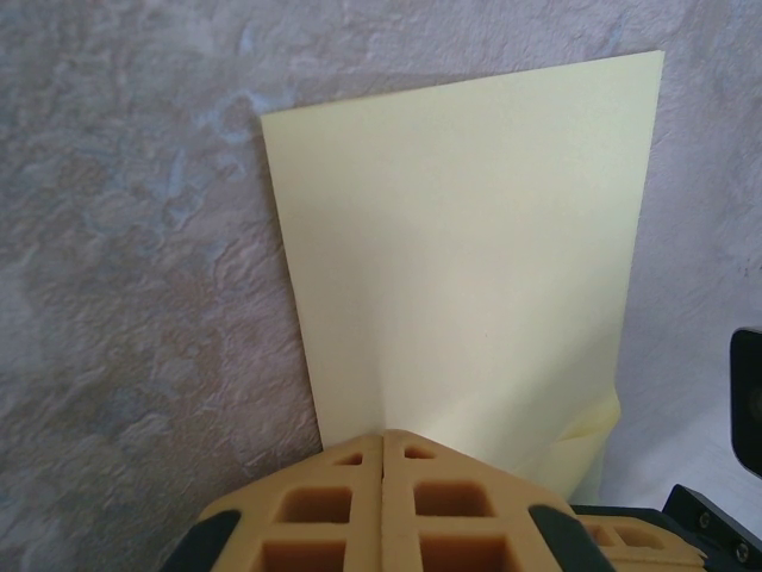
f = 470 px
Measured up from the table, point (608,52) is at 0 mm.
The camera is 62 mm above the table.
